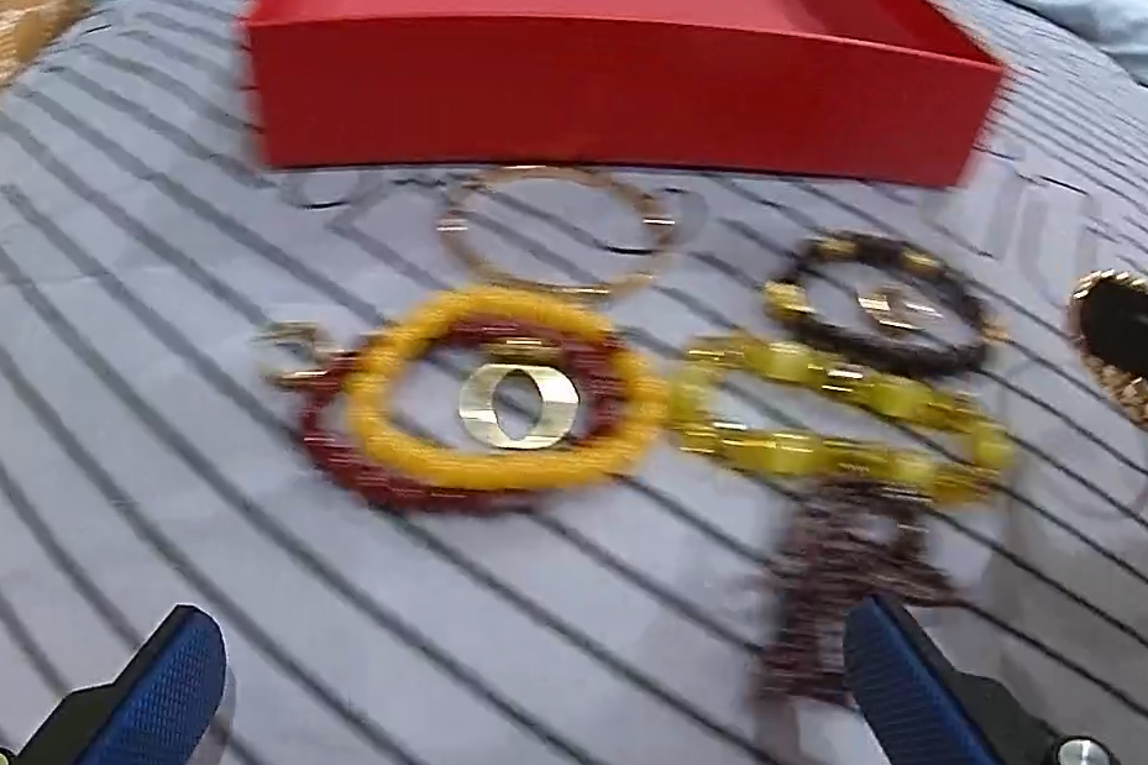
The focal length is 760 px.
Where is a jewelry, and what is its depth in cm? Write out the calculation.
Position in the image: (454, 223)
Edge pixels: (445, 209), (666, 250)
Size in pixels = √((666 - 445)² + (250 - 209)²) = 225 px
Actual size ≈ 6.3 cm
Distance = focal length × actual size / size in pixels = 760 × 6.3 / 225 = 21.3 cm
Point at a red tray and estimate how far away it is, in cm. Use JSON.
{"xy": [372, 61], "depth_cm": 19.3}
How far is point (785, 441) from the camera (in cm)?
16.2
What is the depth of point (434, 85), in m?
0.200
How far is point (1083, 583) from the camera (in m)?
0.144
